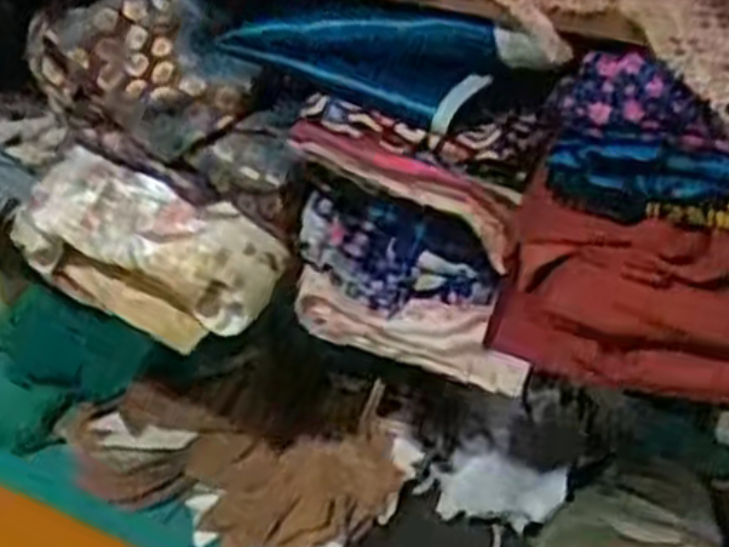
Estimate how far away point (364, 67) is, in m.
0.73
